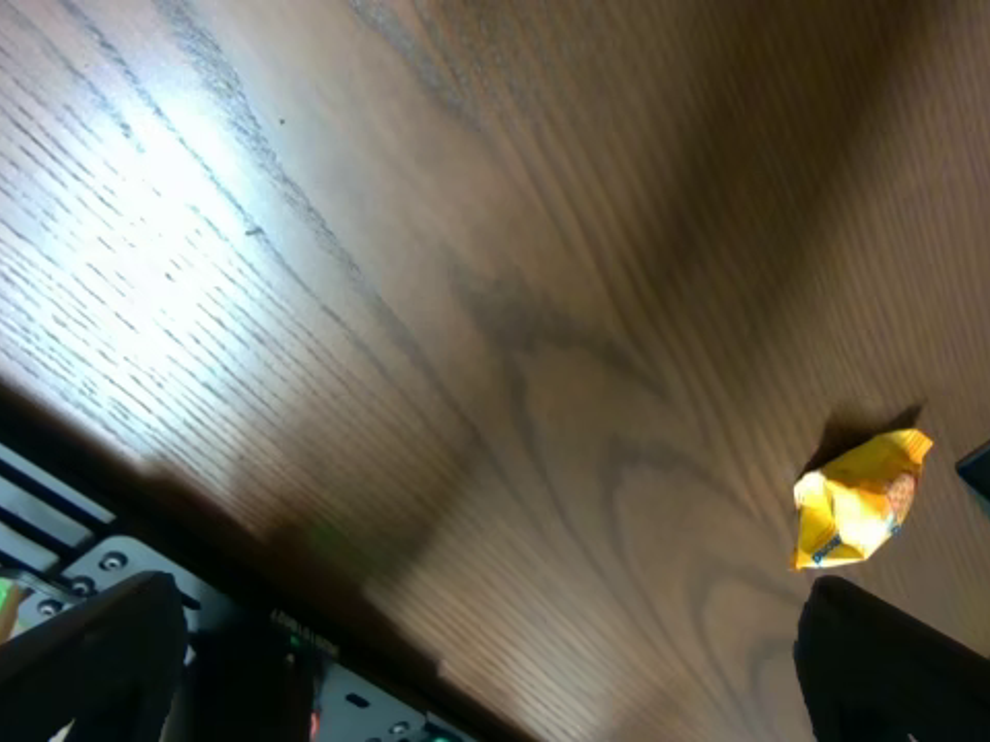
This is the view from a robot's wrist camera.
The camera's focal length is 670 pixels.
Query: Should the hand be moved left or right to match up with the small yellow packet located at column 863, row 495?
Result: right
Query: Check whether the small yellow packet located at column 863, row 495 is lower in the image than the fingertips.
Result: no
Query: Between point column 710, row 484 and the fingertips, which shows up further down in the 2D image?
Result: the fingertips
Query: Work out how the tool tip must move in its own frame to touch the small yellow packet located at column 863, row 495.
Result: right by 18.4cm, down by 12.4cm, forward by 19.4cm
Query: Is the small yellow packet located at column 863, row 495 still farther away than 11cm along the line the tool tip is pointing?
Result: yes
